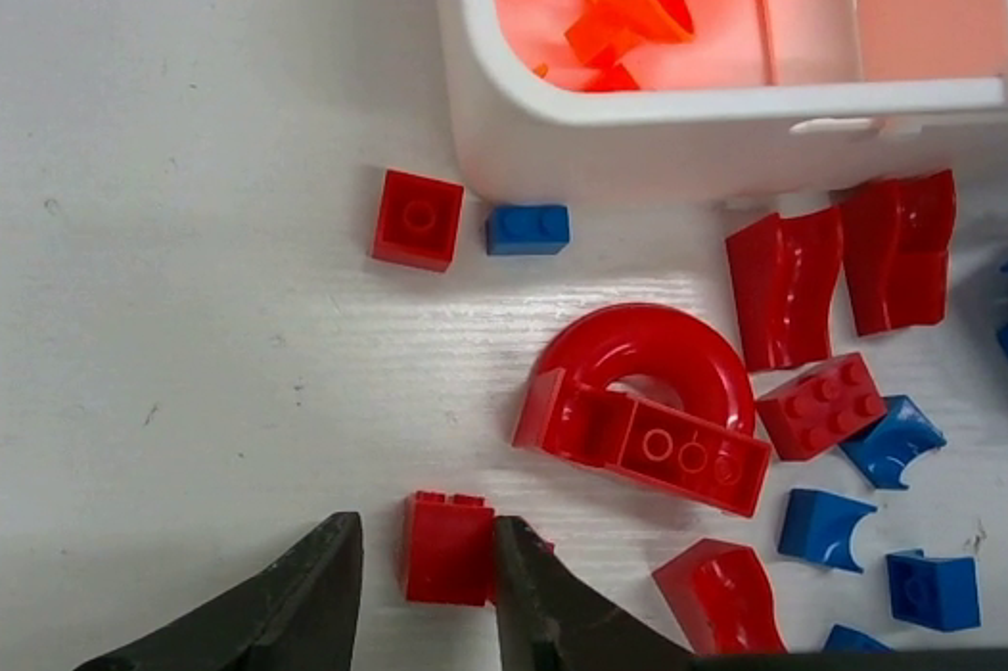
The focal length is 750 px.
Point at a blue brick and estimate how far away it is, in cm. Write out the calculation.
Location: (520, 229)
Opposite edges: (487, 231), (570, 231)
Span in the image = 570 - 487 = 83 px
Real span ≈ 1.7 cm
Distance from the camera = focal length * real span / span in the image = 750 * 1.7 / 83 = 15.4 cm
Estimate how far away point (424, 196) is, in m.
0.150
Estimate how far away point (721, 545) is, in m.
0.161
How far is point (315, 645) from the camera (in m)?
0.100
